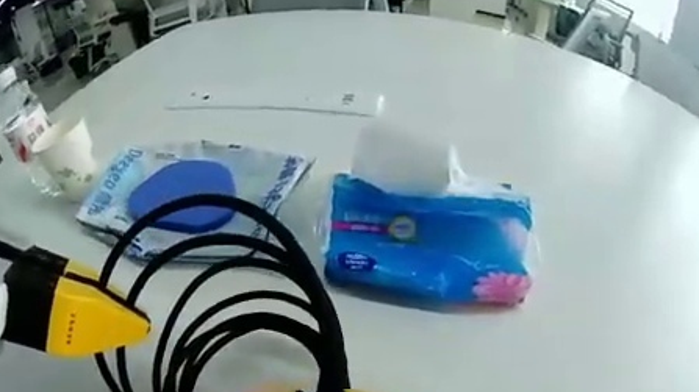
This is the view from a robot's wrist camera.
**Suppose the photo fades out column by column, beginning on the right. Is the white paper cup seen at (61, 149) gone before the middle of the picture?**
no

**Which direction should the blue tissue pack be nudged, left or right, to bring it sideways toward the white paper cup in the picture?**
left

